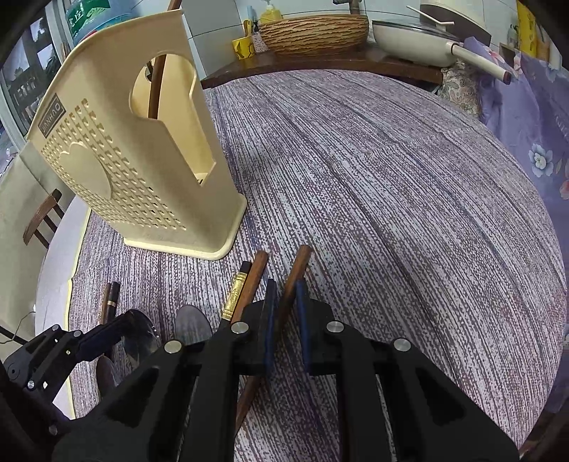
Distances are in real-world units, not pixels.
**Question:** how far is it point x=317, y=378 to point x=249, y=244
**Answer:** 10.0 centimeters

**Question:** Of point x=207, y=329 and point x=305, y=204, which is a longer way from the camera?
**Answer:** point x=305, y=204

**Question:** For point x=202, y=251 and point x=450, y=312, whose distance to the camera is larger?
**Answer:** point x=202, y=251

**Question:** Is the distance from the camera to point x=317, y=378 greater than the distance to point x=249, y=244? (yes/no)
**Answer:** no

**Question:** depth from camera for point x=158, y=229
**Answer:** 13.6 centimeters

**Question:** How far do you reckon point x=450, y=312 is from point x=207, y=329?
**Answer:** 15.2 centimeters

